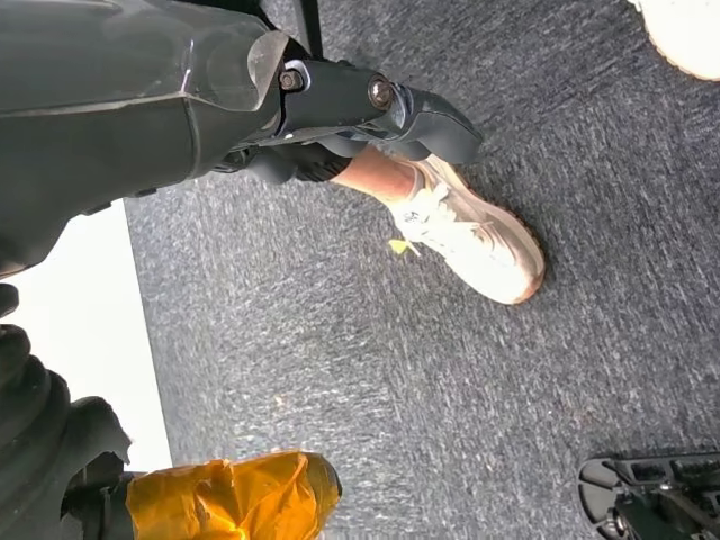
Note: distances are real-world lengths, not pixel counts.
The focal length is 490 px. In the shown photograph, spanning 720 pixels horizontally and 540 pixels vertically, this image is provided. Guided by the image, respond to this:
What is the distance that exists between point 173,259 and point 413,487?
75.1cm

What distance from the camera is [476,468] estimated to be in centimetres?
63.8

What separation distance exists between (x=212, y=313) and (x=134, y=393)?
1.220 feet

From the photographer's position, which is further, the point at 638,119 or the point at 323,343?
the point at 323,343

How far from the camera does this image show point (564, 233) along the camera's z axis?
1.823 ft

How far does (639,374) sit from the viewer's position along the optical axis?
51.1 centimetres

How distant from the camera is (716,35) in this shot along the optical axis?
0.427 meters

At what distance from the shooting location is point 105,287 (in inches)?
47.86

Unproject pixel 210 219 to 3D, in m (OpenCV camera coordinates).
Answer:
(-0.319, -0.107, 1.026)

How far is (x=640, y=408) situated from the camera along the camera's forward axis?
1.682 feet

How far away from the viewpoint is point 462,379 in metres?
0.647

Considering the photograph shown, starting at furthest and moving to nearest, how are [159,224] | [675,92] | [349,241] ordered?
[159,224] > [349,241] > [675,92]

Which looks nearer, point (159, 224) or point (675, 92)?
point (675, 92)

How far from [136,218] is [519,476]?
3.547ft

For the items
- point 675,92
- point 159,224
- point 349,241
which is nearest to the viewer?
point 675,92

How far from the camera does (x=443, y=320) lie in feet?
2.180

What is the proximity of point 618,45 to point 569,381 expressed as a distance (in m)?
0.369

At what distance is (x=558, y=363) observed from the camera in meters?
0.565

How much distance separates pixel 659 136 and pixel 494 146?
0.178 meters

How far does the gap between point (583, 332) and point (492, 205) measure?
179mm

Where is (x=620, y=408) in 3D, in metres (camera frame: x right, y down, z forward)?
(0.279, 0.149, 0.525)

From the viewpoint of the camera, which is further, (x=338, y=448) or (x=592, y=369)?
(x=338, y=448)

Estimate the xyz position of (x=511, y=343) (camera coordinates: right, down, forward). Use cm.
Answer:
(18.5, 9.1, 60.2)
